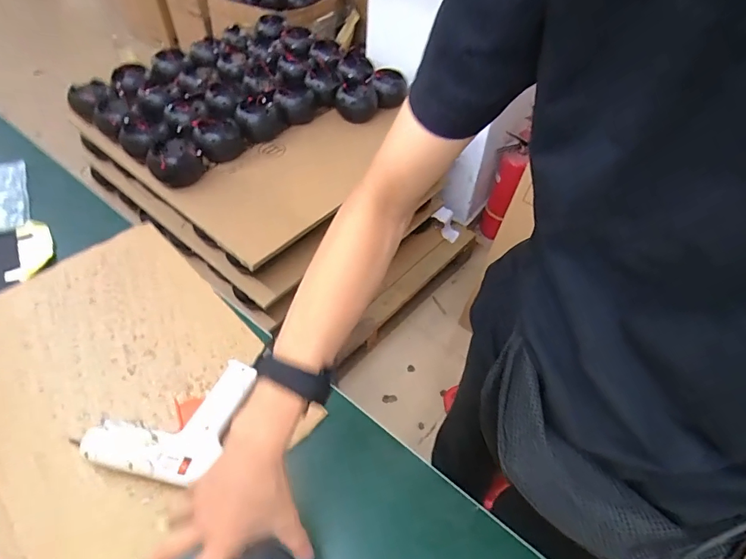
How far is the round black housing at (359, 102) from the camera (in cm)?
135.8
